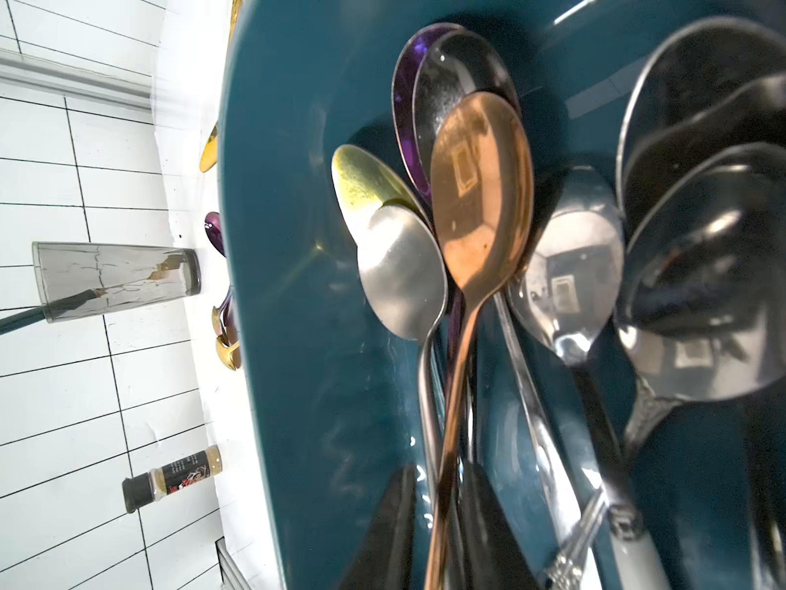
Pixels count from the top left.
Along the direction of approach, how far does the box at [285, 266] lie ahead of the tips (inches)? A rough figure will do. 2 in
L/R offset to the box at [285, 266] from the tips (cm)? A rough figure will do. 6 cm left
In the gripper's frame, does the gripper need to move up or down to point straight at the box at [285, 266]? Up
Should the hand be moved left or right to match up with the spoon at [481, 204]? Right
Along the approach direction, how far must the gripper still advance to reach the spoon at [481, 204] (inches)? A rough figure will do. 1 in
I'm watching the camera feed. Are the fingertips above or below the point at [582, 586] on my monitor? Above
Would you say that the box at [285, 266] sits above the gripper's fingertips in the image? Yes
